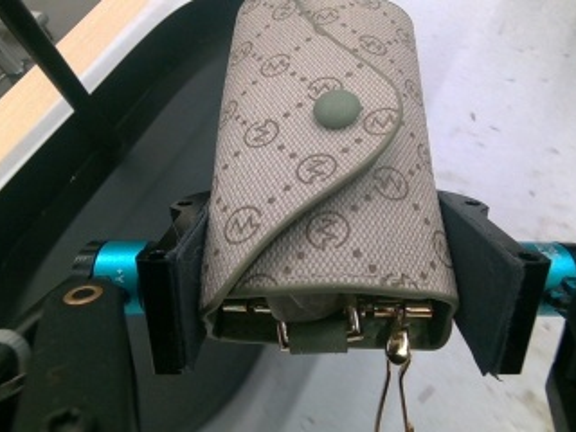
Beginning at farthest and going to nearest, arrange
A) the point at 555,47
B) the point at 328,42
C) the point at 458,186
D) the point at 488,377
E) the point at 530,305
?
the point at 555,47, the point at 458,186, the point at 488,377, the point at 328,42, the point at 530,305

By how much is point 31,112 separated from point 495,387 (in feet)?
1.109

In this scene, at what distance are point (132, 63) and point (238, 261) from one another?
0.216 m

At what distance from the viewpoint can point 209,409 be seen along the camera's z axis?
0.547 feet

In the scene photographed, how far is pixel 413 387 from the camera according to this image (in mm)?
164

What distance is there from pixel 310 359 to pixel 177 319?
0.395 ft

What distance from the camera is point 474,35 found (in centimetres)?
26.3

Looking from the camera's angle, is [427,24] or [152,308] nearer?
[152,308]

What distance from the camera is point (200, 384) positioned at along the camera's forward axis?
0.172 metres

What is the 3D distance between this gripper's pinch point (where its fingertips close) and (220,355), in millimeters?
94

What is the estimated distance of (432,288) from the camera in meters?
0.070

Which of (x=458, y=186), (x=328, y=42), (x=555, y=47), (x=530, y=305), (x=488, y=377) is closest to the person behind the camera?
(x=530, y=305)

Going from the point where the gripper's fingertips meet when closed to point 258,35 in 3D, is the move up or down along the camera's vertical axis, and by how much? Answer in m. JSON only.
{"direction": "up", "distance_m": 0.057}

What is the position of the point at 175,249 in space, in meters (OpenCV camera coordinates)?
(-0.019, 0.006, 0.068)

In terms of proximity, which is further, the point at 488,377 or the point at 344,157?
the point at 488,377

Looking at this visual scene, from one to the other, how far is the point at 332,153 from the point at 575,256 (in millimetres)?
50

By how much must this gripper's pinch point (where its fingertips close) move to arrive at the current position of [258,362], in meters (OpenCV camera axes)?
(-0.024, 0.058, 0.062)

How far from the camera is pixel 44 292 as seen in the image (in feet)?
0.657

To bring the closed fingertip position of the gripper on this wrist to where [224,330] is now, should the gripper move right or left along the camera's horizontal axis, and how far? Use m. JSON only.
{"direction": "left", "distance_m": 0.024}

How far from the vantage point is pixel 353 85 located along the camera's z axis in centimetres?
8.5

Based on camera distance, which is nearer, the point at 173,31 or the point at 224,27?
the point at 173,31

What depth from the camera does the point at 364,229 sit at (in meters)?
0.071

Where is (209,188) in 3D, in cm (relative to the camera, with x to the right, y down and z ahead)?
(-4.5, -1.6, 22.3)

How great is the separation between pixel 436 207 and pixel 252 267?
40 millimetres

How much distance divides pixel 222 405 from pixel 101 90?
0.600ft

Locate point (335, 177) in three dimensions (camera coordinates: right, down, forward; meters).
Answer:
(0.009, -0.007, 0.072)

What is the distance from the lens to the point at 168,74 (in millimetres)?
262
